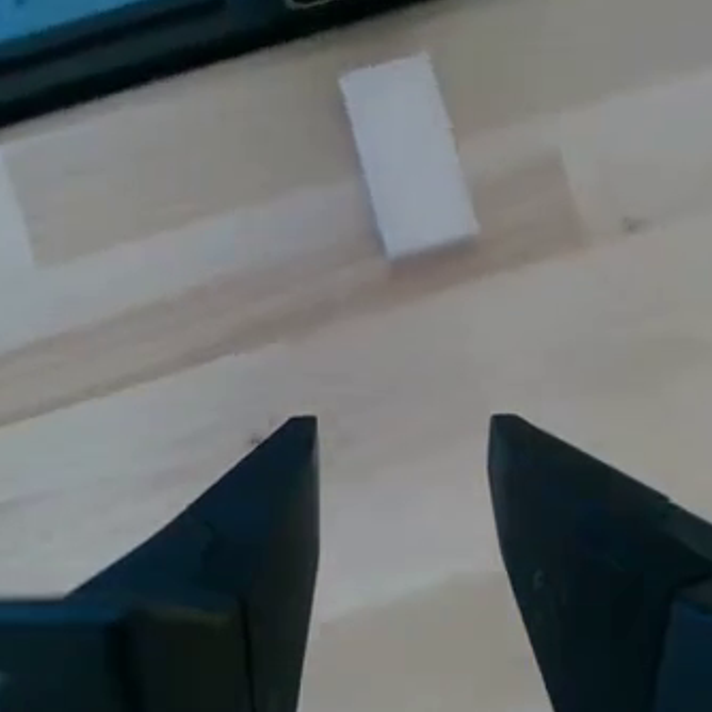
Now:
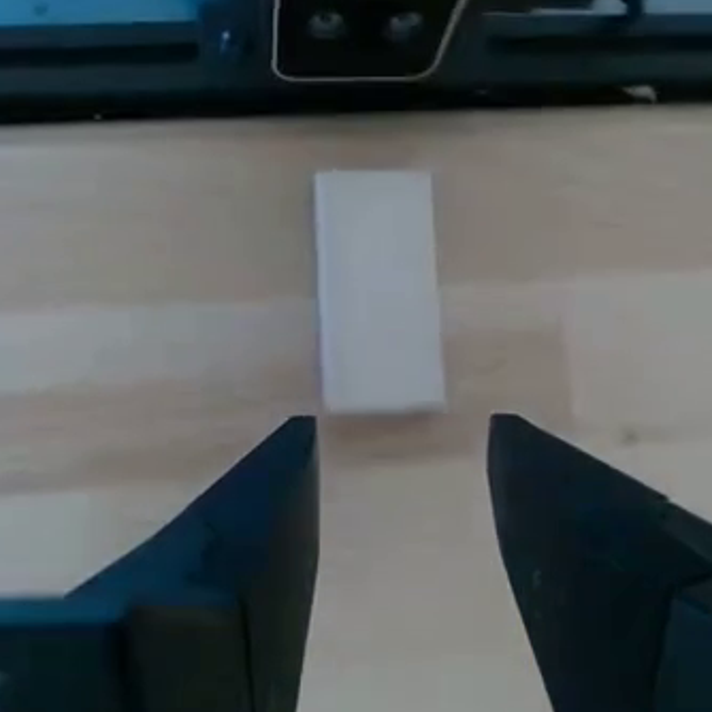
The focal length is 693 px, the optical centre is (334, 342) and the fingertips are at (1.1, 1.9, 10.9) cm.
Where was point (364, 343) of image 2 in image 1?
[406, 200]
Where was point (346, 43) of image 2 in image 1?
out of view
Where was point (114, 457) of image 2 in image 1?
[235, 332]
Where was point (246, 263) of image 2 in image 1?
[302, 161]
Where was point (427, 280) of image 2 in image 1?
[445, 141]
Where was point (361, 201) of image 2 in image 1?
[380, 90]
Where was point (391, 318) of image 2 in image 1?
[423, 176]
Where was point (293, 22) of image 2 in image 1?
out of view
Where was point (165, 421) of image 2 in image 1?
[268, 296]
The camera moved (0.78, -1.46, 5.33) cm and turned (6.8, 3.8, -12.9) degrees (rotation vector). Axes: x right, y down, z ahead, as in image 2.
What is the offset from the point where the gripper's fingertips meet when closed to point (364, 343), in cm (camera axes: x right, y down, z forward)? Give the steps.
In image 1: (406, 200)
Lens distortion: small
With the camera's turn undone = (406, 200) rotated by (-6.8, -3.8, 12.9) degrees = (379, 298)
Parallax in y = 298 - 343 = -45 px
Pixels from centre = 298 - 342 = -44 px
Depth = (focal length * move down - pixels from centre * move ahead) / parallax = (693 * (-1.46) - (-44) * 5.33) / (-45) = (-1011.78 - (-234.52)) / (-45) = -777.26 / (-45) = 17.3 cm
Right of the camera = (x - centre x) * depth / focal length = (364 - 334) * 17.3 / 693 = 0.7 cm
Down from the camera = (y - centre y) * depth / focal length = (343 - 342) * 17.3 / 693 = 0.0 cm
Offset = (right, down, depth) - fingertips = (0.7, 0.0, 17.3) - (1.1, 1.9, 10.9) = (-0.4, -1.9, 6.4) cm
Would the fingertips close on that exact spot? no
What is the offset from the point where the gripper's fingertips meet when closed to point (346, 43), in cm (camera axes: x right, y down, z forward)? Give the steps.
In image 1: out of view, so can't triangulate
Estimated depth ≈ 16.4 cm
Right of the camera = (x - centre x) * depth / focal length = (346 - 334) * 16.4 / 693 = 0.3 cm
Down from the camera = (y - centre y) * depth / focal length = (43 - 342) * 16.4 / 693 = -7.1 cm
Offset = (right, down, depth) - fingertips = (0.3, -7.1, 16.4) - (1.1, 1.9, 10.9) = (-0.8, -9.0, 5.5) cm
Would the fingertips close on that exact spot? no
